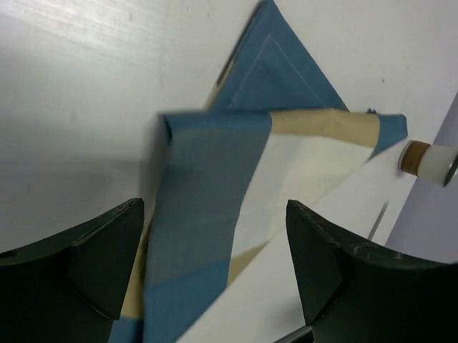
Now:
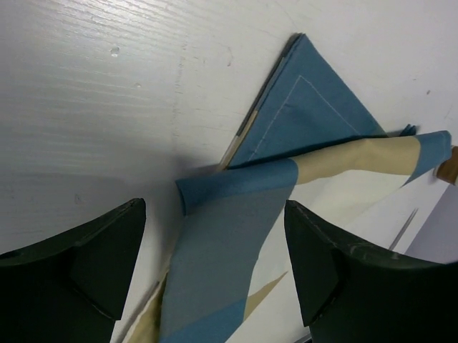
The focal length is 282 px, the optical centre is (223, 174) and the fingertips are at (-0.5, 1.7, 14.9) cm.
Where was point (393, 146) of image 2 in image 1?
[356, 117]
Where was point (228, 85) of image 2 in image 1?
[208, 33]
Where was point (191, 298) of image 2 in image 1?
[176, 246]
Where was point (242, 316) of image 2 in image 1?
[226, 280]
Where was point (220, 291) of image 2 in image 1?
[204, 244]
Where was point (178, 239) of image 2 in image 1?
[162, 178]
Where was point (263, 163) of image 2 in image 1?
[241, 113]
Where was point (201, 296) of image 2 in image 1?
[185, 245]
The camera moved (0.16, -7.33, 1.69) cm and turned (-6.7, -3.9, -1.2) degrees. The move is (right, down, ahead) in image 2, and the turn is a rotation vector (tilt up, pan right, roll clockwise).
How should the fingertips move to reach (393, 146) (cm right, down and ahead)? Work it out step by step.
In image 1: (356, 117)
Lens distortion: small
Corrected for the turn = (356, 117) rotated by (6.7, 3.9, 1.2) degrees = (387, 82)
Shift in y = 82 - 146 = -64 px
Pixels from centre = 82 - 174 = -92 px
Depth = (focal length · move down - pixels from centre · move ahead) / shift = (282 · (-7.33) - (-92) · 1.69) / (-64) = (-2067.06 - (-155.48)) / (-64) = -1911.58 / (-64) = 29.9 cm
Right of the camera ≈ 18.2 cm
Down from the camera ≈ -3.0 cm
Offset = (right, down, depth) - fingertips = (18.2, -3.0, 29.9) - (-0.5, 1.7, 14.9) = (18.7, -4.7, 15.0) cm
Would the fingertips close on that exact spot? no
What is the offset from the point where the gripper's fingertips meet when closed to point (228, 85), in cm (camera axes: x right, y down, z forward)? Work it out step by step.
In image 1: (208, 33)
Lens distortion: small
Corrected for the turn = (208, 33) rotated by (6.7, 3.9, 1.2) degrees = (230, -11)
Shift in y = -11 - 85 = -96 px
Pixels from centre = -11 - 174 = -185 px
Depth = (focal length · move down - pixels from centre · move ahead) / shift = (282 · (-7.33) - (-185) · 1.69) / (-96) = (-2067.06 - (-312.65)) / (-96) = -1754.41 / (-96) = 18.3 cm
Right of the camera = (x - centre x) · depth / focal length = (228 - 223) · 18.3 / 282 = 0.3 cm
Down from the camera = (y - centre y) · depth / focal length = (85 - 174) · 18.3 / 282 = -5.8 cm
Offset = (right, down, depth) - fingertips = (0.3, -5.8, 18.3) - (-0.5, 1.7, 14.9) = (0.8, -7.5, 3.4) cm
Would the fingertips close on that exact spot? no
